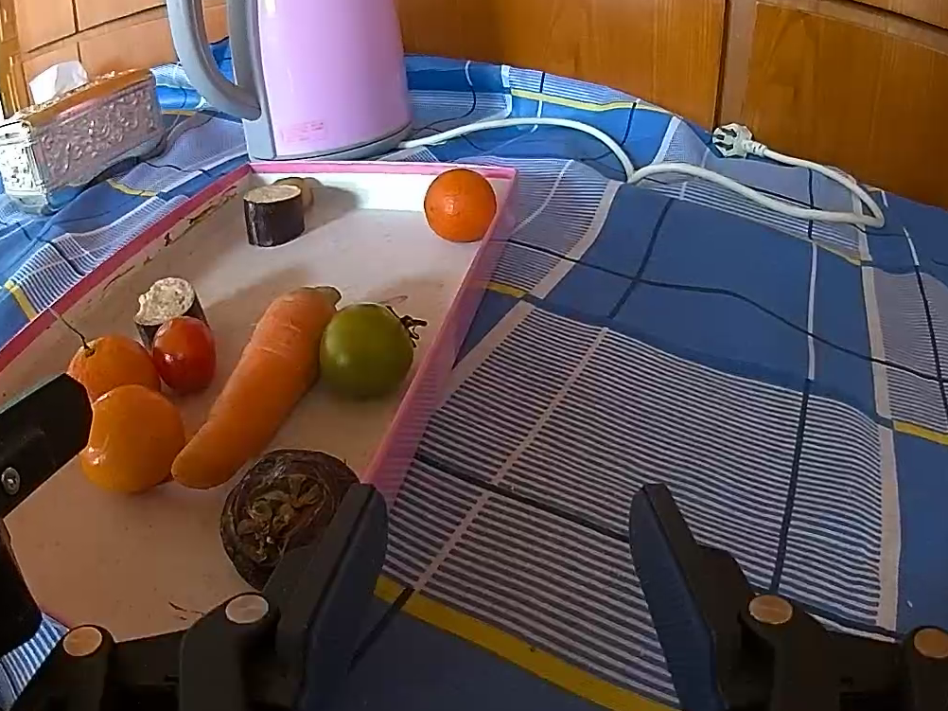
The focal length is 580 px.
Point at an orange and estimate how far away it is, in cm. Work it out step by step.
Position in the image: (459, 198)
Edges: (443, 238), (475, 172)
Size in the image = √((475 − 443)² + (238 − 172)²) = 73 px
Real size ≈ 3.8 cm
Distance from the camera = focal length × real size ÷ size in the image = 580 × 3.8 ÷ 73 = 30.2 cm
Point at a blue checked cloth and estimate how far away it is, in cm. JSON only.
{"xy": [916, 424], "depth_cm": 21.0}
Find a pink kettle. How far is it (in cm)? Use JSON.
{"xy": [317, 52], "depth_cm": 37.1}
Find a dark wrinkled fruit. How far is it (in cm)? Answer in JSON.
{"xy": [285, 501], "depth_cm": 14.0}
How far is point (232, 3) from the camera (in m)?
0.340
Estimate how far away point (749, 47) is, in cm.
43.7
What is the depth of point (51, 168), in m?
0.402
